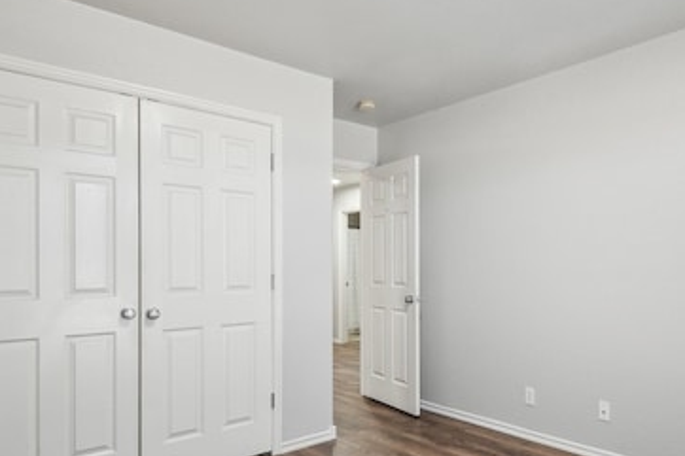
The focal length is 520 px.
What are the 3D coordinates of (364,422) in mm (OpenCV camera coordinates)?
(184, 1523, 3937)

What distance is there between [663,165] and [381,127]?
2.67m

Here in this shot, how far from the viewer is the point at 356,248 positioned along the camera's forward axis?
8.81 metres

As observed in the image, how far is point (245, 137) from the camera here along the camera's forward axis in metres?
3.33

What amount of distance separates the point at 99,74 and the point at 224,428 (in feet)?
6.87

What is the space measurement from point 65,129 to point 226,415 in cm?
180

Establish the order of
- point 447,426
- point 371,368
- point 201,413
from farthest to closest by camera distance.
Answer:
1. point 371,368
2. point 447,426
3. point 201,413

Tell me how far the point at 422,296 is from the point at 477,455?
1556 mm

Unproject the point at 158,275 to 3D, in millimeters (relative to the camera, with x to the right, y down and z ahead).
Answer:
(-1006, 272, 2963)

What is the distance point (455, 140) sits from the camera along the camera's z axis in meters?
4.23

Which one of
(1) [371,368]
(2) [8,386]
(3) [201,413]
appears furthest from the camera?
(1) [371,368]

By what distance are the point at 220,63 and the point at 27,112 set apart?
1084 mm

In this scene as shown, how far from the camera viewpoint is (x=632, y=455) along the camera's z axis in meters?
2.89

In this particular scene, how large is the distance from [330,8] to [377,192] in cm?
208

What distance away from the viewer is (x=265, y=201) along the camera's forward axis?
3.38 m

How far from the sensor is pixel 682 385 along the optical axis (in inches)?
107

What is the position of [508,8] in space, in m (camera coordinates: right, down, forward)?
(0.87, -1.13, 2.66)

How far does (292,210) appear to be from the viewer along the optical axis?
3510 mm

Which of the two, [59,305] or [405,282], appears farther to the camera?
[405,282]

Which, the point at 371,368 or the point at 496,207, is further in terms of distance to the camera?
the point at 371,368

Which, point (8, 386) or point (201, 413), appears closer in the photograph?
point (8, 386)

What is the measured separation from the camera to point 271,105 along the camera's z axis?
347 cm

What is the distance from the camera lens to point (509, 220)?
3.74 m
